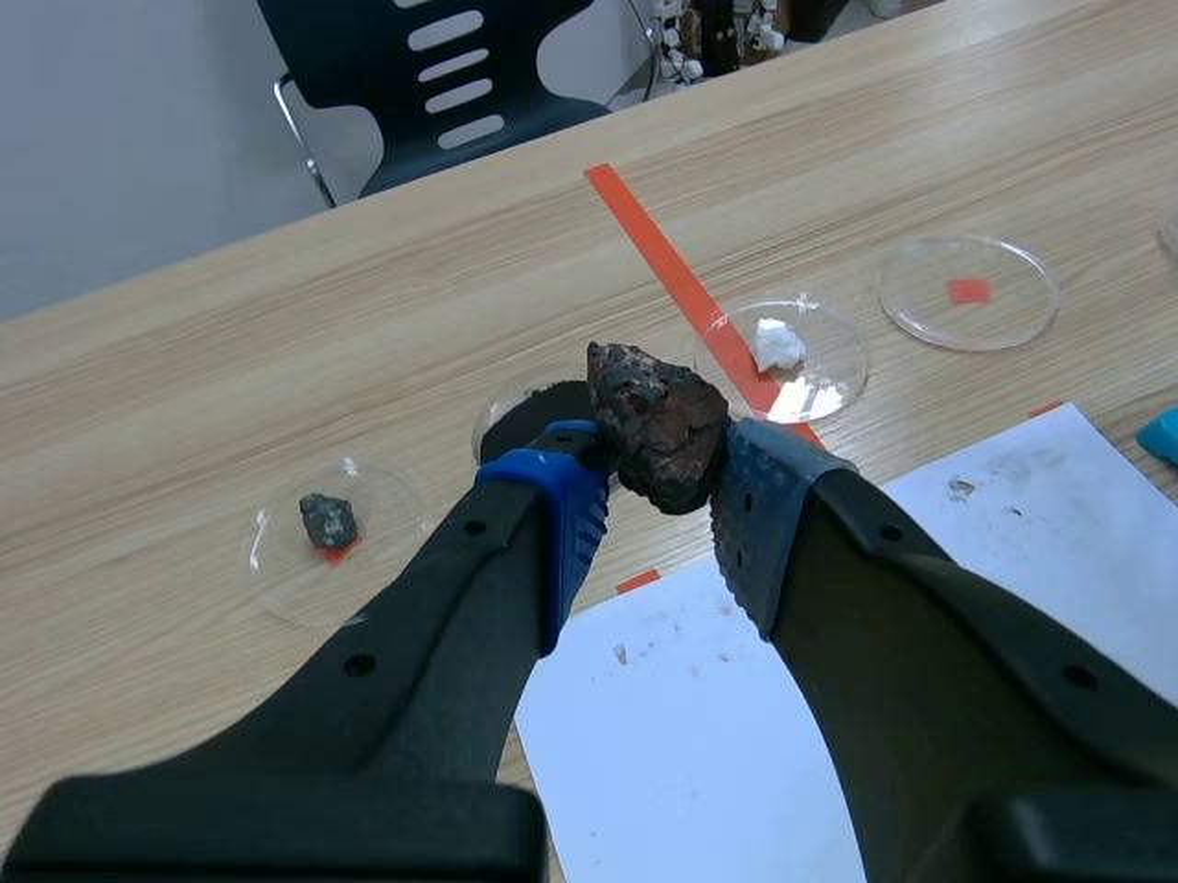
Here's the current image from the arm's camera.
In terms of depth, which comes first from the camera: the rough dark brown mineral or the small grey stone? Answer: rough dark brown mineral
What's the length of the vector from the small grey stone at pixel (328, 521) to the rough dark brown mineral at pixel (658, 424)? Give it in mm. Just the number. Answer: 257
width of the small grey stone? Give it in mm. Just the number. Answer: 23
